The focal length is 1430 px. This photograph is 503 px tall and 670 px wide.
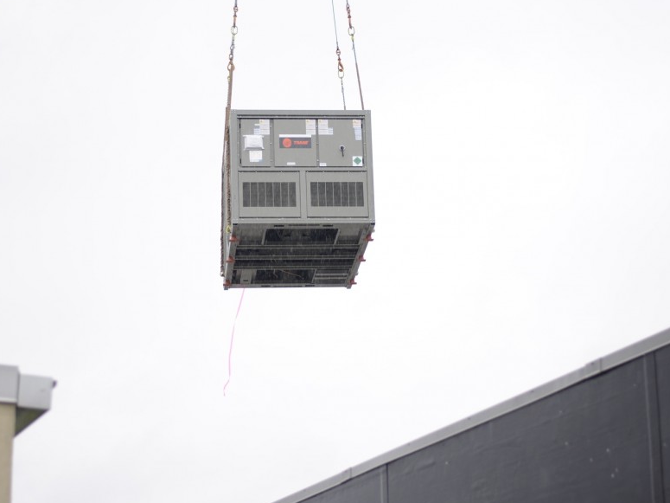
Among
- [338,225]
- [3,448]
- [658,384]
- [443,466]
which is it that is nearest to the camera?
[3,448]

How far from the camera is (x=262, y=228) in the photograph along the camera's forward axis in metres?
16.1

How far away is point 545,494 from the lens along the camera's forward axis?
39.6 feet

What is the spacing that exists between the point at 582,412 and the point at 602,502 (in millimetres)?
744

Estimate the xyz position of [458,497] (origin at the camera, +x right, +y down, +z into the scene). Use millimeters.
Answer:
(1157, 2299, 13365)

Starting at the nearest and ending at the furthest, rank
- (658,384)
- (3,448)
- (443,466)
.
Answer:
1. (3,448)
2. (658,384)
3. (443,466)

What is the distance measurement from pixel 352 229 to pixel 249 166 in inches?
54.0

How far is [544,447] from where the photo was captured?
12096 millimetres

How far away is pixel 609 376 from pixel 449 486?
8.83 feet

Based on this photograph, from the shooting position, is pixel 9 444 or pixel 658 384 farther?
pixel 658 384

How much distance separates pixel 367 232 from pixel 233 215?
1.60 metres

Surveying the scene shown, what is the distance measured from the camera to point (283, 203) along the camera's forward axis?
16026mm

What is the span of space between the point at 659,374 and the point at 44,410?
5042mm

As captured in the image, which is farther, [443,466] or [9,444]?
[443,466]

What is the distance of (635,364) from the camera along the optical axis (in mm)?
11091

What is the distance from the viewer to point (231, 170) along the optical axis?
52.4 ft

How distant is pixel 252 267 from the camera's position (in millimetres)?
17040

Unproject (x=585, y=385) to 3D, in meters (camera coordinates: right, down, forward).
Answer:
(2.05, 1.09, 11.66)

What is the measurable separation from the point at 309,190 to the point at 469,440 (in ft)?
13.4

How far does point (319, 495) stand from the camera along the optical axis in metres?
16.5

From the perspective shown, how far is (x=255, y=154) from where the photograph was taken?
16195 mm

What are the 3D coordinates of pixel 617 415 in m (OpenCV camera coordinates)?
(2.23, 1.29, 11.27)

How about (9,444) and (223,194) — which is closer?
(9,444)
